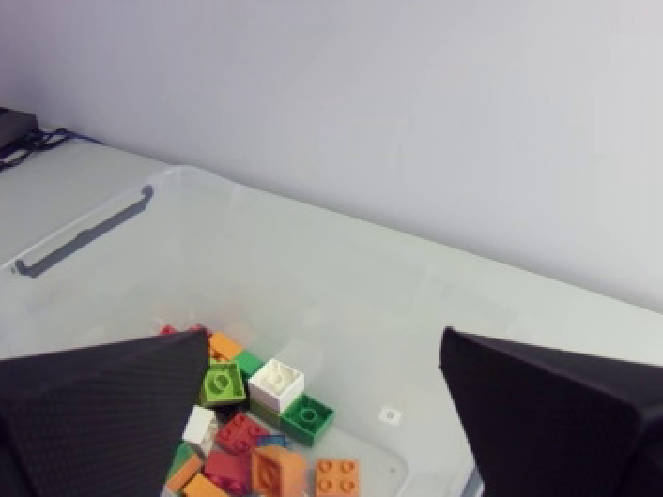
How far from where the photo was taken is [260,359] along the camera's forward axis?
1.162 feet

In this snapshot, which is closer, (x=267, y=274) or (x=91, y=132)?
(x=267, y=274)

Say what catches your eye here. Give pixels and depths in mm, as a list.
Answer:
- mixed bricks (263, 460): 253 mm
- container (87, 233): 262 mm

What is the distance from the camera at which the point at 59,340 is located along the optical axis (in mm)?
259

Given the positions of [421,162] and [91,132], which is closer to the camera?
[421,162]

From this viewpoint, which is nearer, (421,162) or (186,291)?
(186,291)

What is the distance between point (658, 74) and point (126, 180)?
75.3cm

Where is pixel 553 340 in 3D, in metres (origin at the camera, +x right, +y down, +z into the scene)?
(0.245, 0.104, 0.422)

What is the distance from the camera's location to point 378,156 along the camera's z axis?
53.6cm

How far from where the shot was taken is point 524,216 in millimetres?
494

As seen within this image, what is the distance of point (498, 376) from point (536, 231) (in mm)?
478

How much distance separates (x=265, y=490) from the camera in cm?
25.3

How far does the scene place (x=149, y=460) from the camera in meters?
0.07

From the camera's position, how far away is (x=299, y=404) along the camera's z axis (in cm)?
33.1

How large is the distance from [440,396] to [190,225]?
0.22m

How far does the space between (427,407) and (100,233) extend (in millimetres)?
258

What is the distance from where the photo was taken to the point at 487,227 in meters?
0.53

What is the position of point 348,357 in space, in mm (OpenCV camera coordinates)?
(12, 76, 292)
